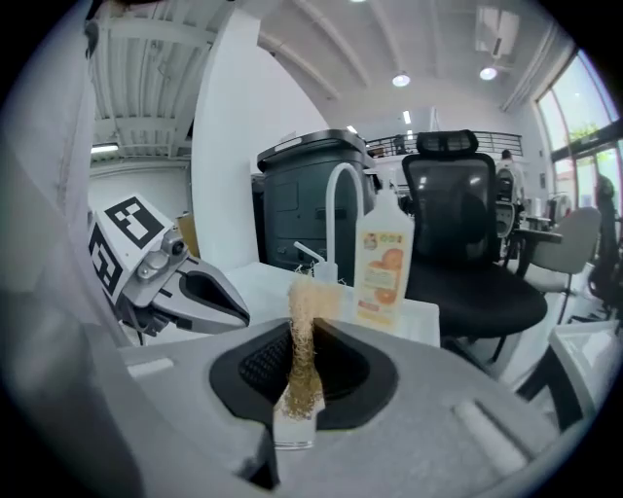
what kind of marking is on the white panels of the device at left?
black and white square fiducial-style tags
Not the pixel distance, the real one: how far is the tan scrubber @ [310, 302] from the point at [223, 132]?
76.9 cm.
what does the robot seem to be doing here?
holding a bristly brush, maybe for cleaning
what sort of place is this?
It looks like a bright indoor workspace or lab with a high white ceiling and big windows.
